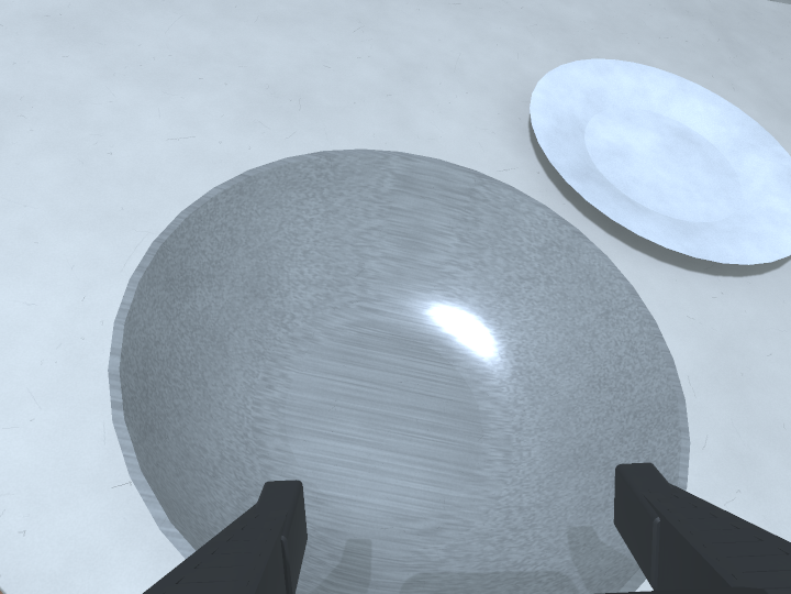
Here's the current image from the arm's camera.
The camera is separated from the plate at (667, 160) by 40.8 centimeters.
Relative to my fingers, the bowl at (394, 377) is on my left.
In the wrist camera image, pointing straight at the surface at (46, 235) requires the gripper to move up.
